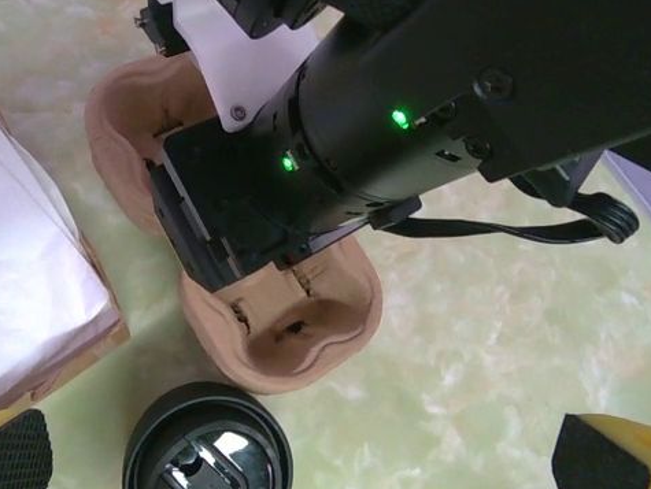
Tell me how far into the scene the cup near column 207, row 477 sits, measured from the camera.
[1] 478 millimetres
[2] 148 millimetres
[3] 266 millimetres
[4] 859 millimetres
Answer: 3
Of the two, the table near column 499, row 347 and pixel column 26, row 456, which is closest to the camera?
[1] pixel column 26, row 456
[2] the table near column 499, row 347
Answer: 1
Would pixel column 636, row 486 be farther from the viewpoint than the carrier near column 300, row 333?
[1] No
[2] Yes
Answer: 1
Any idea how far the table near column 499, row 347 is from pixel column 292, row 96?
[1] 156 millimetres
[2] 322 millimetres
Answer: 2
